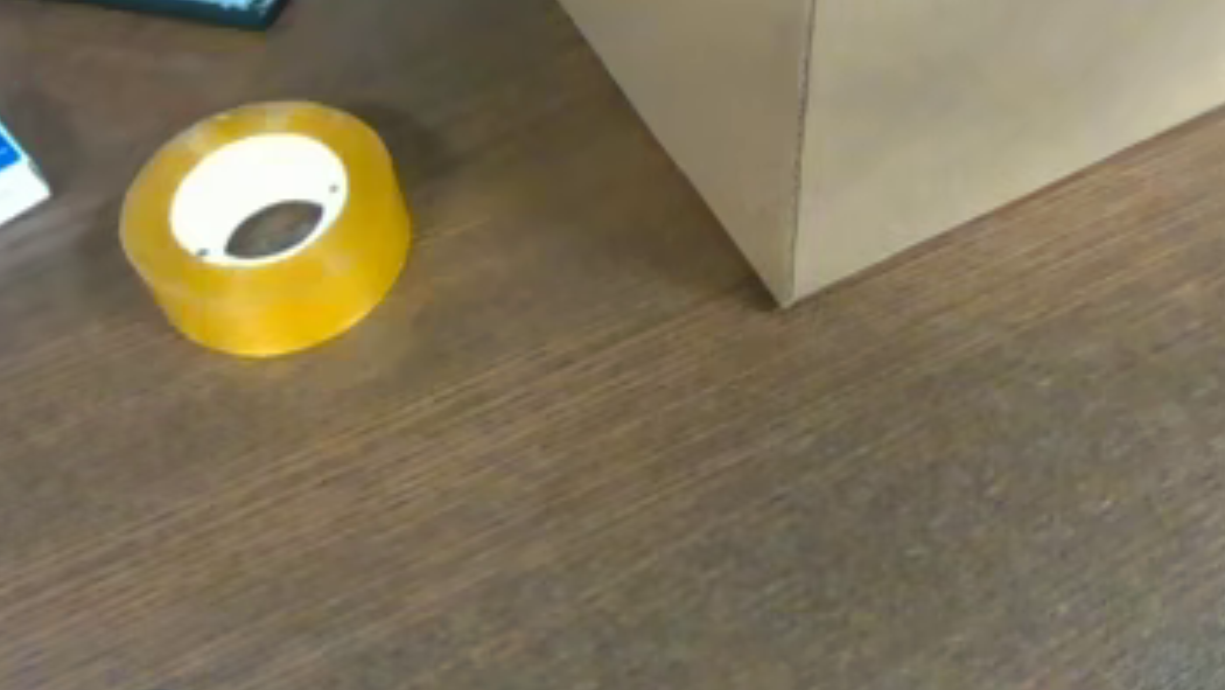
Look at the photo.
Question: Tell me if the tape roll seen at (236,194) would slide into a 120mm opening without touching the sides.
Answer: yes

